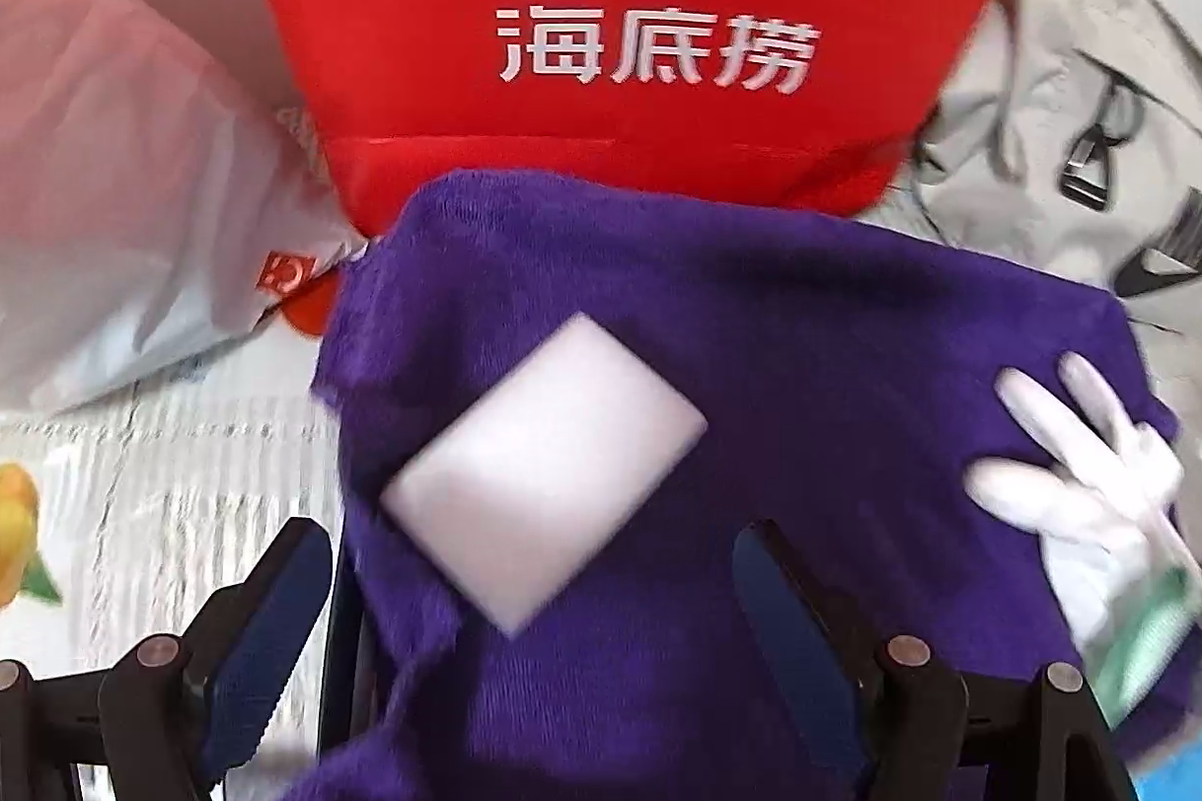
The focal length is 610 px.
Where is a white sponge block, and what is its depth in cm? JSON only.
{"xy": [534, 479], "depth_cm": 15.6}
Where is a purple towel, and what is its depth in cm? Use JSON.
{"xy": [617, 756], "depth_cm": 14.7}
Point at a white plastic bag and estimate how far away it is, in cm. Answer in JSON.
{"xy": [145, 198], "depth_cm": 15.1}
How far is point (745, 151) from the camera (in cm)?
19.4
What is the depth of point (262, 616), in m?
0.080
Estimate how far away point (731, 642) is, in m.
0.163
